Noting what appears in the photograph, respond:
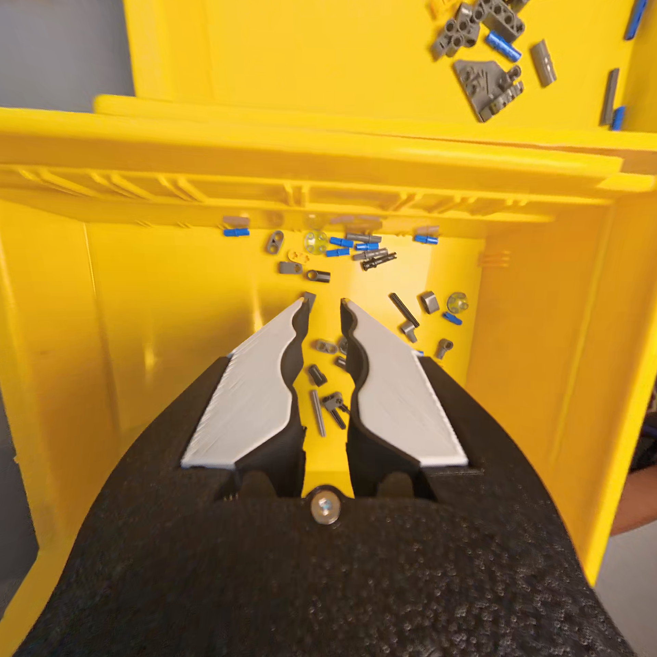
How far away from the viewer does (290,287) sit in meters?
0.187

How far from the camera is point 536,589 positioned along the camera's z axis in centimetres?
4.2

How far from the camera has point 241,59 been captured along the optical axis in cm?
15.5

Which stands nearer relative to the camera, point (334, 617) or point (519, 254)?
point (334, 617)

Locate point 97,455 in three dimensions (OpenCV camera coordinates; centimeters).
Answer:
(-15.2, 8.4, 18.1)

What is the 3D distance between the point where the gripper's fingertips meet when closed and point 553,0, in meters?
0.223

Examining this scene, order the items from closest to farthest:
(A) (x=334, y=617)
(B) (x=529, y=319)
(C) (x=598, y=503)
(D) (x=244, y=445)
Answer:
(A) (x=334, y=617) < (D) (x=244, y=445) < (C) (x=598, y=503) < (B) (x=529, y=319)

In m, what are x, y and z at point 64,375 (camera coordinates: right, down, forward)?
(-0.151, 0.027, 0.158)

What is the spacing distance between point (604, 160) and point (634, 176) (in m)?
0.025

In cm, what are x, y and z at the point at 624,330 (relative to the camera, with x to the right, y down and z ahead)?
(12.5, 0.1, 11.6)

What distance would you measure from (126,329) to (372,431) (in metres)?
0.185

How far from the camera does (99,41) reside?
0.495 ft

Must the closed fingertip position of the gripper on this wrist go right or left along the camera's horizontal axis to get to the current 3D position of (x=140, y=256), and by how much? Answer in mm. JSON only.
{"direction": "left", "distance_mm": 119}

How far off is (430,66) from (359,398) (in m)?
0.203

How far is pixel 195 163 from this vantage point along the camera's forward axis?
3.61 inches

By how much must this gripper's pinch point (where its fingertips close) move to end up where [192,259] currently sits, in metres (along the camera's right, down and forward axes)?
(-0.088, -0.030, 0.025)

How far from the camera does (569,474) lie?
13.9 centimetres

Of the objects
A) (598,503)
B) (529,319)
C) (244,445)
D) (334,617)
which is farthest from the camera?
(529,319)

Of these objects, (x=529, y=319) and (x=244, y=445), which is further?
(x=529, y=319)

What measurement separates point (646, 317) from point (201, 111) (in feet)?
0.572

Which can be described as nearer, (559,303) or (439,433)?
(439,433)

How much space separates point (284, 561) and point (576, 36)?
296mm

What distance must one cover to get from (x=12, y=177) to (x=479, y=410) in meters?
0.177

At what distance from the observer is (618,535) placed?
0.183 meters

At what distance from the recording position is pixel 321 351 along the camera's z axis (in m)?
0.192

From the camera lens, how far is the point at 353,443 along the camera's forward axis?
0.079 meters

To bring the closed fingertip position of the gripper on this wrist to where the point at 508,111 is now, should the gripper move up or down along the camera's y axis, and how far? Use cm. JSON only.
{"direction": "up", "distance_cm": 12.2}
